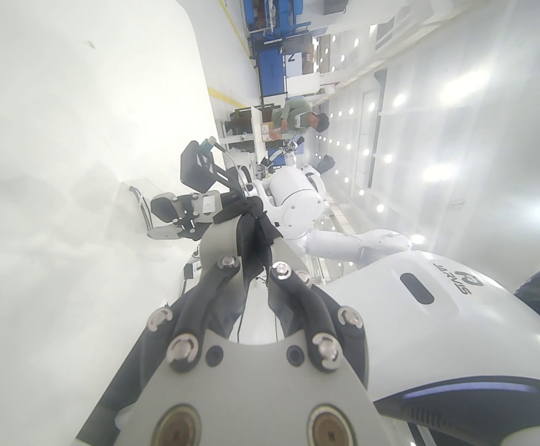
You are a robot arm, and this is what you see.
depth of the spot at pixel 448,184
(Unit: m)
3.928 metres
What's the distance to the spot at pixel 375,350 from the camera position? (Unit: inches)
12.0 inches
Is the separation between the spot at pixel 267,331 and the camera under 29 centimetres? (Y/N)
N
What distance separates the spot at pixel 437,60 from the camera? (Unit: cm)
389.2 centimetres
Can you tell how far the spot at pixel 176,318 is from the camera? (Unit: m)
0.075 metres
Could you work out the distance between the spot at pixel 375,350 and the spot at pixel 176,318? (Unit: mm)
360 millimetres
